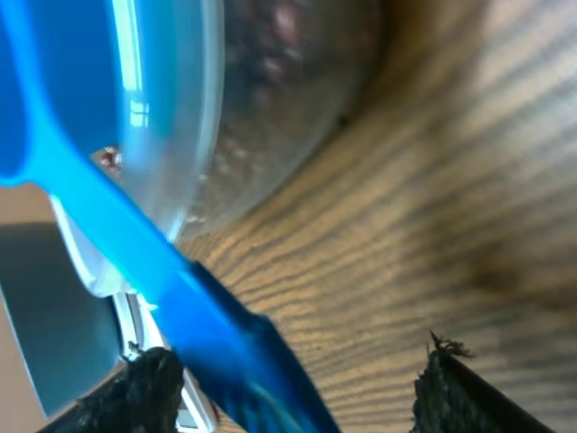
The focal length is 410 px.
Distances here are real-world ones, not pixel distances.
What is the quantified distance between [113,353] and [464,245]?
32.1cm

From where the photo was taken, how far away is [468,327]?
0.374 feet

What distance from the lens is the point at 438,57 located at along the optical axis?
0.10 m

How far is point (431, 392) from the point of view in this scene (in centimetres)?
8.9

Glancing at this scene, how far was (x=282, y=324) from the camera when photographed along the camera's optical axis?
198 mm

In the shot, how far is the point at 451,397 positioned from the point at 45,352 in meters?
0.30

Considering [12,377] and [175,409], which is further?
[12,377]

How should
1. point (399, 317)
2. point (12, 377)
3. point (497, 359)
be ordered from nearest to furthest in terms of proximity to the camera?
point (497, 359)
point (399, 317)
point (12, 377)

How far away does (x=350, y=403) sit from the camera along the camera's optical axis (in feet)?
0.55

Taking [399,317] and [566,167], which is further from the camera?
[399,317]

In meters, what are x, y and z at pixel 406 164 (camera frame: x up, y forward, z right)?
(0.015, 0.118, 0.034)

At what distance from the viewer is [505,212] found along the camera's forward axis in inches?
3.86

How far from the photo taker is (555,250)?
91 mm

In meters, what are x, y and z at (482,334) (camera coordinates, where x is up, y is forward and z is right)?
(-0.032, 0.111, 0.053)

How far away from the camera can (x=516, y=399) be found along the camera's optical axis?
107 millimetres

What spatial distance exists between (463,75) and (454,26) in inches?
0.47

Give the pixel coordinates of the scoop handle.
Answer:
(241, 354)

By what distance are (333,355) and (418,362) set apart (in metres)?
0.04
